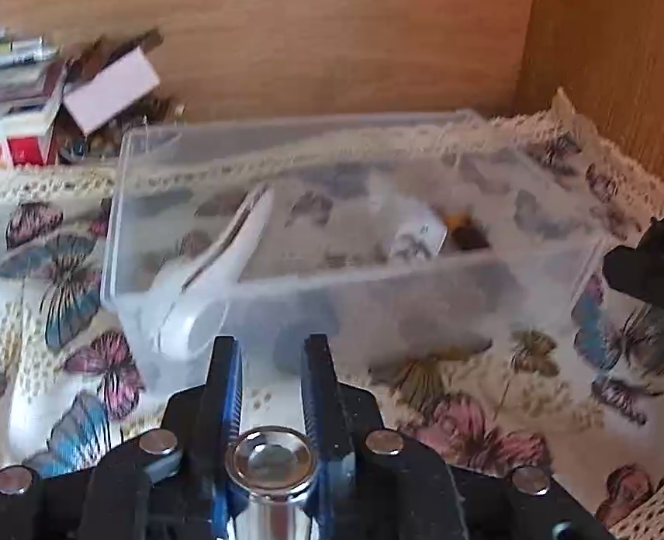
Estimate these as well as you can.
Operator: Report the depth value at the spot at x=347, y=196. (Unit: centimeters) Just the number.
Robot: 37.3
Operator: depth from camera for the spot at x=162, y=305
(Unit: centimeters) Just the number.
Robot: 18.2
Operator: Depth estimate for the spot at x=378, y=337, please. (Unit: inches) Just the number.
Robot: 9.2
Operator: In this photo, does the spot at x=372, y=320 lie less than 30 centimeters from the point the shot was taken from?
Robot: yes
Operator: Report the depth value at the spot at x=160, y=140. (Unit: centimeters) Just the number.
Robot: 30.3
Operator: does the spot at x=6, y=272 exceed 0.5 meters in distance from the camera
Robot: no
